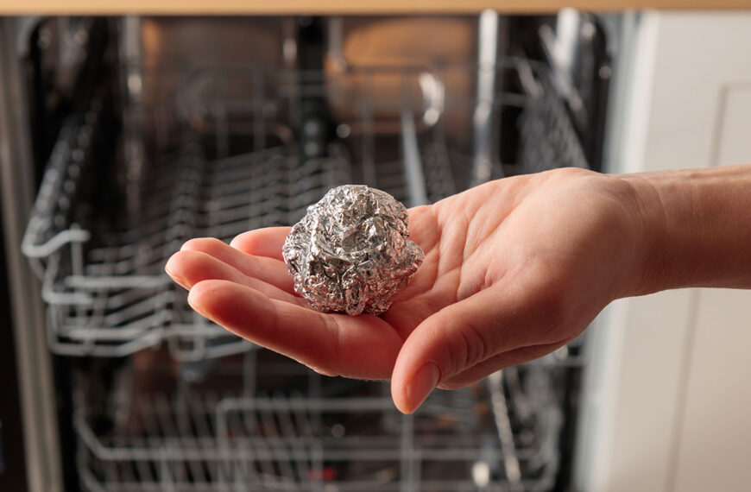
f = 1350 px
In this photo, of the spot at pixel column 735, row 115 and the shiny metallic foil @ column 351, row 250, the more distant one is the spot at pixel column 735, row 115.
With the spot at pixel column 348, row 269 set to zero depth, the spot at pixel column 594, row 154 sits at 12.1 cm.
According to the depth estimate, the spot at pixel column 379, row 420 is 70.5 cm from the camera.
